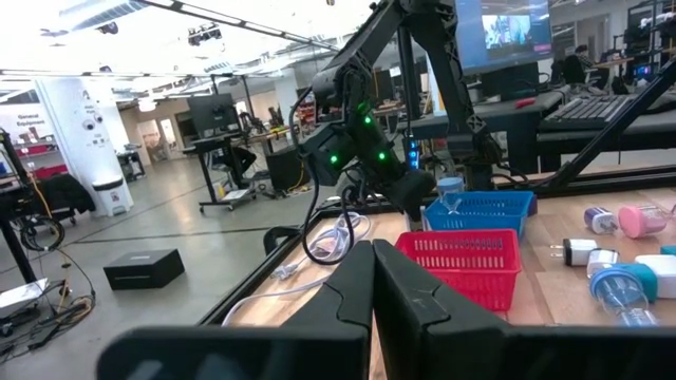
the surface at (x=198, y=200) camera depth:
498 cm
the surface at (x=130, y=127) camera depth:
534 cm
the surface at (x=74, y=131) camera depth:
460 cm
